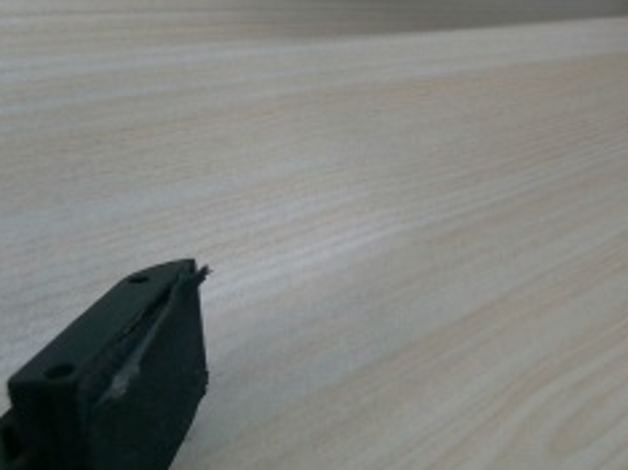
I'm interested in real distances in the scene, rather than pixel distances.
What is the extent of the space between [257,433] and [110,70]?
3.85 inches

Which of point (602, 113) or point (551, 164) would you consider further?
point (602, 113)

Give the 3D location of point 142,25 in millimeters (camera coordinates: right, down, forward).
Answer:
(-46, -57, 166)

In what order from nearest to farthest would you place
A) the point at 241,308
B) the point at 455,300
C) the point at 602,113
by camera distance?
the point at 241,308, the point at 455,300, the point at 602,113

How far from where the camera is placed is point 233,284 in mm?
140

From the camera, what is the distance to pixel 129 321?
7.6 centimetres

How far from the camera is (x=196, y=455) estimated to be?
0.118 m

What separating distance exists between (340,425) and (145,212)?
0.219ft

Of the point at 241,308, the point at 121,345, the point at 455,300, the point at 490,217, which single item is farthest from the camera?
the point at 490,217

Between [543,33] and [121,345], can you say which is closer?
[121,345]

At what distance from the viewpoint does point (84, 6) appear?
0.161m

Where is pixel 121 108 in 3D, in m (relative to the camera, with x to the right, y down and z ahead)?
(-0.047, -0.031, 0.151)

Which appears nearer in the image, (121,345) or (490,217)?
(121,345)

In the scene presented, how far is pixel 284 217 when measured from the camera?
0.154 m

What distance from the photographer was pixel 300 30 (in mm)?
191

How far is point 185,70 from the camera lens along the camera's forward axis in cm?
16.4

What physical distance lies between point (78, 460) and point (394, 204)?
121 mm

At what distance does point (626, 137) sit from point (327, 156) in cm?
15.4

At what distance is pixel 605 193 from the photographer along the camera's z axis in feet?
0.712

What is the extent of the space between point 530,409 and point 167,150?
119 mm

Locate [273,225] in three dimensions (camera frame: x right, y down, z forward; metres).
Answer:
(-0.010, -0.002, 0.151)

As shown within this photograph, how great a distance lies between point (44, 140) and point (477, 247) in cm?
12.0

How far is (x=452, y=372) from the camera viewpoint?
150 millimetres
